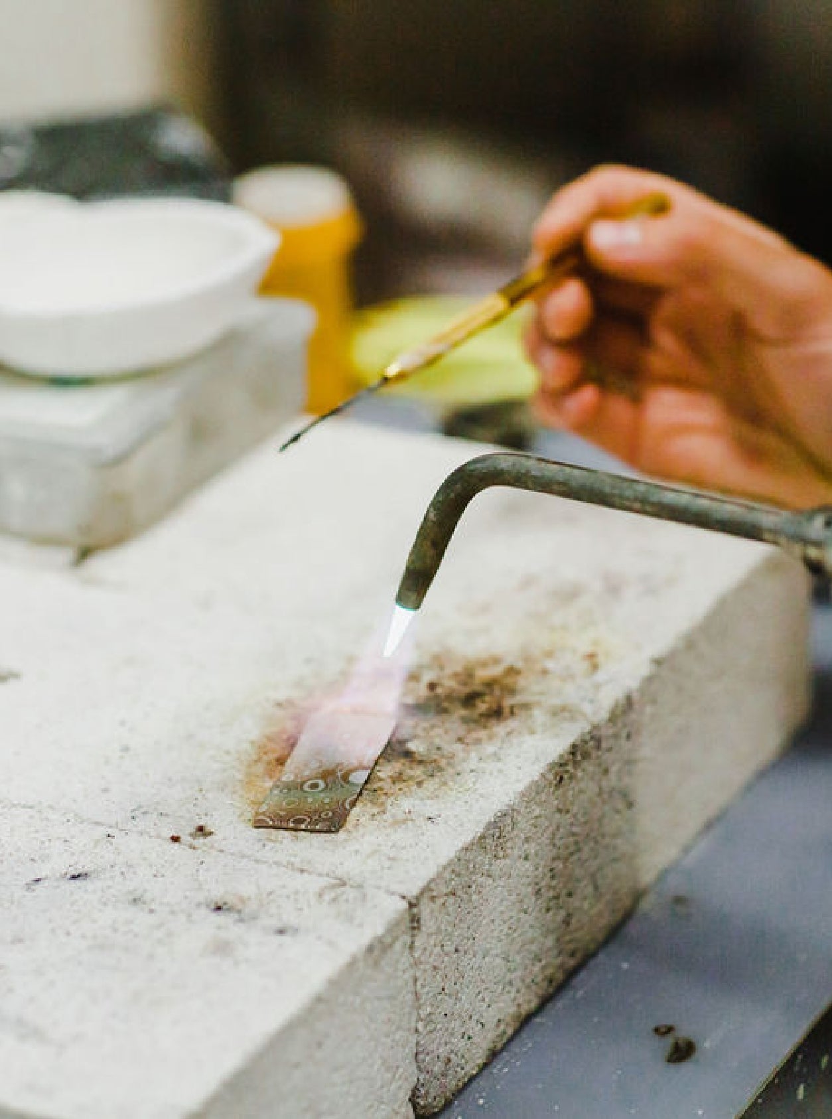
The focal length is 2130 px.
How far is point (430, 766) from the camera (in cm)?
61.8
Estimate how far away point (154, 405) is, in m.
0.746
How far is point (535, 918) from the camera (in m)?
0.621
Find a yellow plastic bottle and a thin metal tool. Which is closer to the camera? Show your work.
Yellow plastic bottle: at (310, 263), depth ≈ 96.1 cm
Thin metal tool: at (482, 316), depth ≈ 72.2 cm
Depths: 72.2 < 96.1
Closer: thin metal tool
